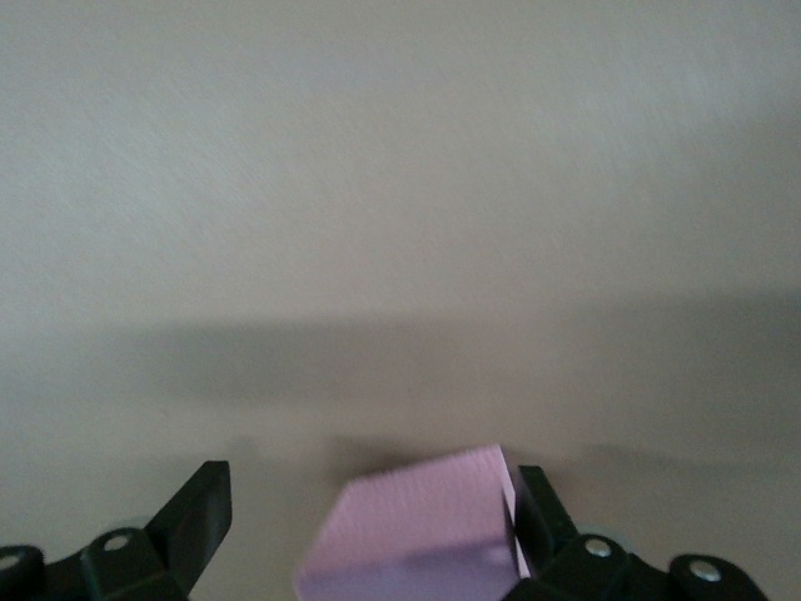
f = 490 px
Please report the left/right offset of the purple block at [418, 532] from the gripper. right by 14 mm
